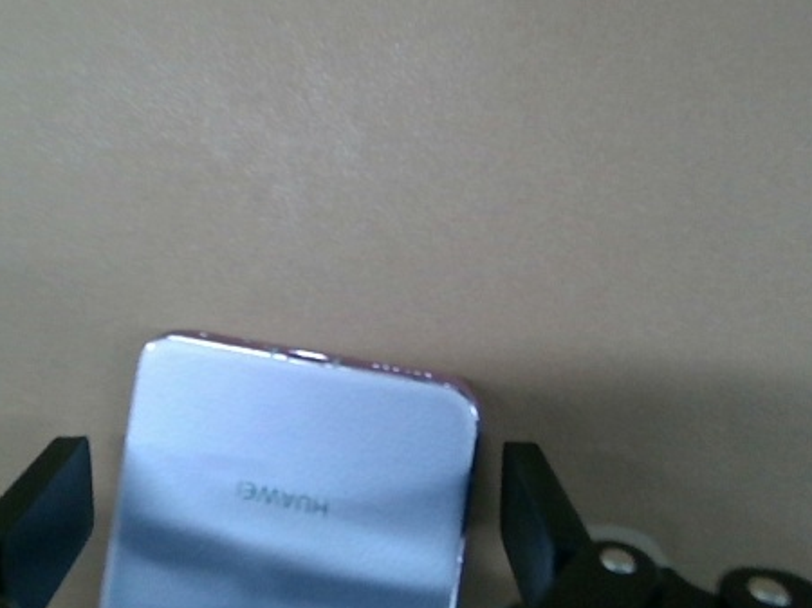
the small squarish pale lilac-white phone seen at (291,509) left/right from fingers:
left 0.2 cm
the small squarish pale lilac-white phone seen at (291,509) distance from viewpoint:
15.3 cm
